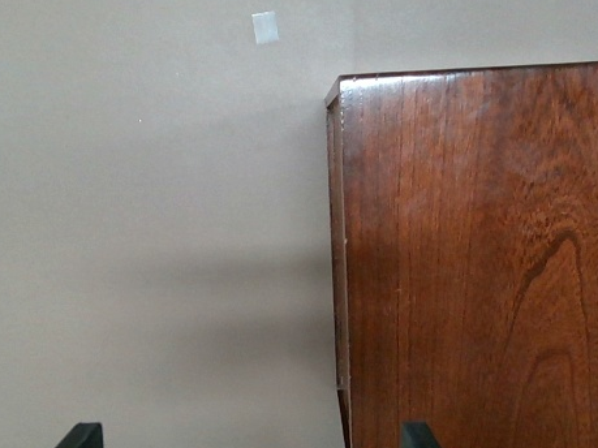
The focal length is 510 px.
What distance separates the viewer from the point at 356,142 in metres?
0.346

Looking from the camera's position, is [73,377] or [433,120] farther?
[73,377]

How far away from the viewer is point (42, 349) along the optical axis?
0.588 metres

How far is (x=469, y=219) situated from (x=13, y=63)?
489 millimetres

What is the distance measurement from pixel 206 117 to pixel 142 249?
164 millimetres

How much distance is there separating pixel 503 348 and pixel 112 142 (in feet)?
1.425

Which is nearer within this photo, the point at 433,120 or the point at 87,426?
the point at 87,426

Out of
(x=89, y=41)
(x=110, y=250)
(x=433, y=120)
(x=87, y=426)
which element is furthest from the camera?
(x=110, y=250)

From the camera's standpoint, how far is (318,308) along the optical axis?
0.580m

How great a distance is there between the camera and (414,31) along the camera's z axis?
53.1 centimetres

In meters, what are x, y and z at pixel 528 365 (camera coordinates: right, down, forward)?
(0.170, 0.105, 0.374)

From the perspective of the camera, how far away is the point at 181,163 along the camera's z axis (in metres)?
0.552

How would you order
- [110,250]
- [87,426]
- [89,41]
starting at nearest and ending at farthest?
[87,426] → [89,41] → [110,250]

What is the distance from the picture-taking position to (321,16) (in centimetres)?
52.7

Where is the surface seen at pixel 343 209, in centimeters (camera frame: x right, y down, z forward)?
(3.1, -1.0, 35.7)

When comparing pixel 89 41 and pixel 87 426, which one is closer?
pixel 87 426

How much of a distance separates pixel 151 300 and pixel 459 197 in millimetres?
377

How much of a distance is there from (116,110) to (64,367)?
12.32 inches

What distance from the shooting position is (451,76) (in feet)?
1.118

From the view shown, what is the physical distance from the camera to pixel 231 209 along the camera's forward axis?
0.560 meters

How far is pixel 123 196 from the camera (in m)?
0.558

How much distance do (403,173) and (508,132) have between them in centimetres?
7.5

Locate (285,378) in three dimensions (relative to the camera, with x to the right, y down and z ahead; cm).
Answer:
(-1.6, 18.4, 59.5)
